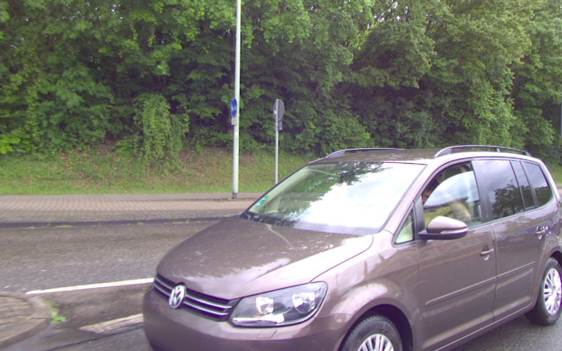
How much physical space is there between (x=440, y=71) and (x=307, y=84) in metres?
6.61

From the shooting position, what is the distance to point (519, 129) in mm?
34278

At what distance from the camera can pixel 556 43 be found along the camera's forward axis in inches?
1259

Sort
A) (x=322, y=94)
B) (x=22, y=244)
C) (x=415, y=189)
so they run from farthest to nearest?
(x=322, y=94), (x=22, y=244), (x=415, y=189)

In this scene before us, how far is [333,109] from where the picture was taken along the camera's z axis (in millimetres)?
26456

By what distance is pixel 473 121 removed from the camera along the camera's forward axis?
1042 inches

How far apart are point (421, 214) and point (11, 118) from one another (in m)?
17.9

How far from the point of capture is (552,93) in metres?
32.5

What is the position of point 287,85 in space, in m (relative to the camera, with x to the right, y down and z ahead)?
(0.33, -4.15, 22.41)

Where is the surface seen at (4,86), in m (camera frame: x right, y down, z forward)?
(-9.39, -2.93, 15.84)

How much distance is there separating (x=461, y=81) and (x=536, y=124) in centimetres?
1330

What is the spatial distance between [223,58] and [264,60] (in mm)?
2497

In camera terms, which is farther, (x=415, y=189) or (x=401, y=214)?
(x=401, y=214)

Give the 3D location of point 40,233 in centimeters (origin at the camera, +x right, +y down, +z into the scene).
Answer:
(-460, 107, 904)

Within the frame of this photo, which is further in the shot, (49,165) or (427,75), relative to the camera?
(427,75)

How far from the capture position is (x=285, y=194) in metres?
4.25

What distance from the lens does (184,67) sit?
19.5 m

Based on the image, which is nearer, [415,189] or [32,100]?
[415,189]

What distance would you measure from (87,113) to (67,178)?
8.54 feet

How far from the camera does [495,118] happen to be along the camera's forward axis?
90.8 ft

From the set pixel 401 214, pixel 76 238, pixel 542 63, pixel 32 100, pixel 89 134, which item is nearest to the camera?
pixel 401 214

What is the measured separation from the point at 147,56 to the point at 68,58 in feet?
9.87

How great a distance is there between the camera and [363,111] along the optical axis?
83.9 feet
